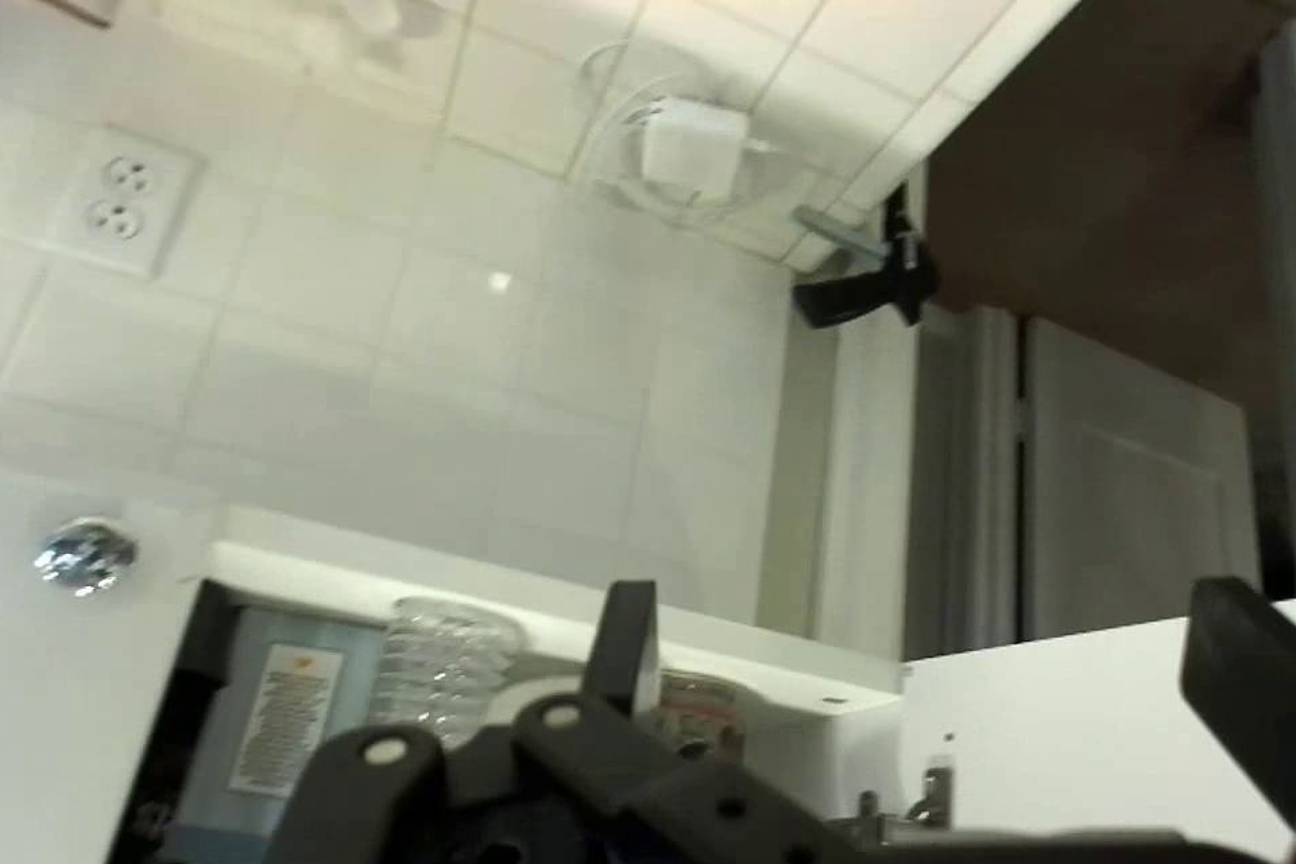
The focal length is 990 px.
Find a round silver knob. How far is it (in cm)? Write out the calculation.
Pixel: (85, 557)
Opposite edges: (69, 587), (106, 522)
Apparent size = sqrt((106 - 69)^2 + (587 - 522)^2) = 75 px
True size: about 2.9 cm
Distance = focal length * true size / apparent size = 990 * 2.9 / 75 = 38.3 cm
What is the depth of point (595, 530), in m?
0.82
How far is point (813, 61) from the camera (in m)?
0.75
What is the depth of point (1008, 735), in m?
0.49
